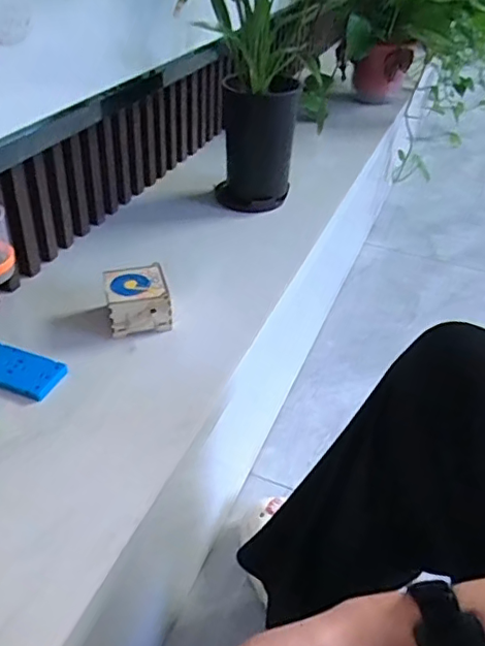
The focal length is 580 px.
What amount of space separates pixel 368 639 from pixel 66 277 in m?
0.623

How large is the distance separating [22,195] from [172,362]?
0.290 metres

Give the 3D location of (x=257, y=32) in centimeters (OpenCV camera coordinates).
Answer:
(2.1, -41.0, 81.9)

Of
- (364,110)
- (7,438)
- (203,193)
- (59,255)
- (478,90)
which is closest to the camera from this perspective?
(7,438)

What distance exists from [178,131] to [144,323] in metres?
0.551

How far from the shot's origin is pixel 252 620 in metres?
0.752

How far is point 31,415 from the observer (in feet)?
1.893

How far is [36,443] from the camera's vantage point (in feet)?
1.809

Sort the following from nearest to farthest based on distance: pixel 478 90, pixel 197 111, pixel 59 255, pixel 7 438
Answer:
1. pixel 7 438
2. pixel 59 255
3. pixel 197 111
4. pixel 478 90

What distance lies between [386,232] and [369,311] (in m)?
0.428

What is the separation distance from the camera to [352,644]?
31.4 cm

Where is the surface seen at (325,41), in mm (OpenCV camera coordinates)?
(193, -654, 1350)

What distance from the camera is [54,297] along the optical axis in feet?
2.456

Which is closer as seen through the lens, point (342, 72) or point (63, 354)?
point (63, 354)

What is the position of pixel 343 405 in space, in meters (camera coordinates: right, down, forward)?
(0.183, 0.149, 1.065)

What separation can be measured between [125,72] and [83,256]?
0.890 ft

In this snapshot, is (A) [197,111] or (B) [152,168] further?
(A) [197,111]

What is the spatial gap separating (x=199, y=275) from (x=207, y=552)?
1.676ft

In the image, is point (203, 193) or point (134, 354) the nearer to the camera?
point (134, 354)

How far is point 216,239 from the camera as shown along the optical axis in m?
1.080

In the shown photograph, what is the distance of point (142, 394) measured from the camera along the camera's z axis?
24.30 inches

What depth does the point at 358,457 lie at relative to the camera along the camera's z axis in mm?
519

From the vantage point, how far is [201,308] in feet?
3.727
